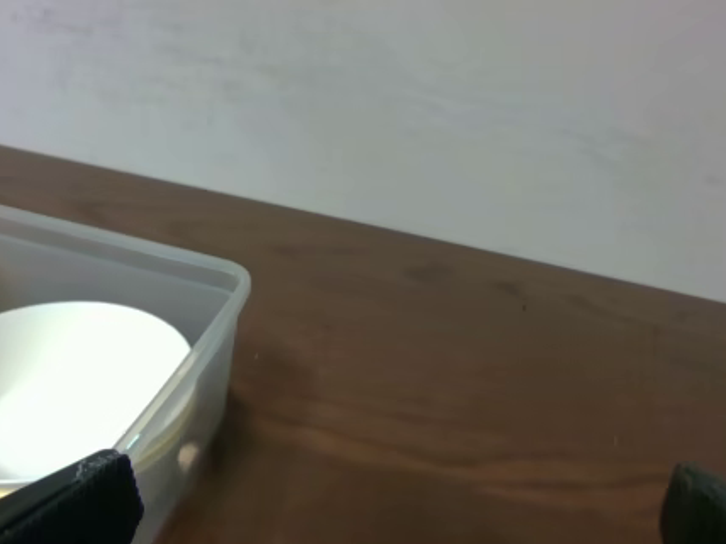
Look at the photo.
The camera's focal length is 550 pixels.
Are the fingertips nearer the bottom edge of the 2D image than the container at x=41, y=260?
Yes.

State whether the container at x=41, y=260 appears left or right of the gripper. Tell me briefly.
The container at x=41, y=260? left.

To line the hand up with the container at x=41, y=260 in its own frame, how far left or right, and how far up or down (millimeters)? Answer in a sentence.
Go 192mm to the left and 31mm down.

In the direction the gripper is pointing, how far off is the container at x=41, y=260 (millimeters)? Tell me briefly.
207mm more.

